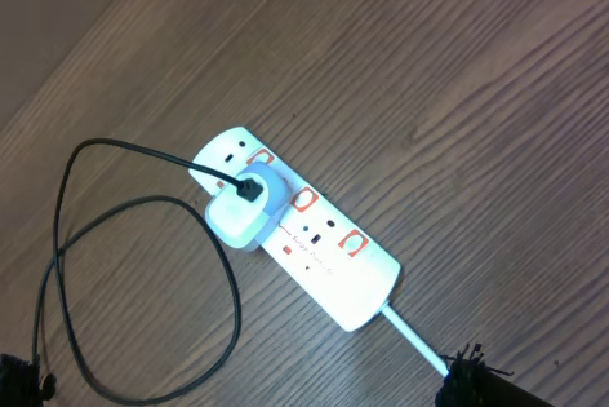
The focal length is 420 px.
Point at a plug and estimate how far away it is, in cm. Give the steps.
Location: (244, 209)
Edge pixels: (219, 238), (281, 177)
Apparent span = √((281 - 219)² + (238 - 177)²) = 87 px
Actual span ≈ 6.8 cm
Depth = focal length · actual span / apparent span = 420 · 6.8 / 87 = 32.8 cm
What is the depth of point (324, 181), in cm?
37.0
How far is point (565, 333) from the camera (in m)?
0.290
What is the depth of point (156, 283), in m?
0.408
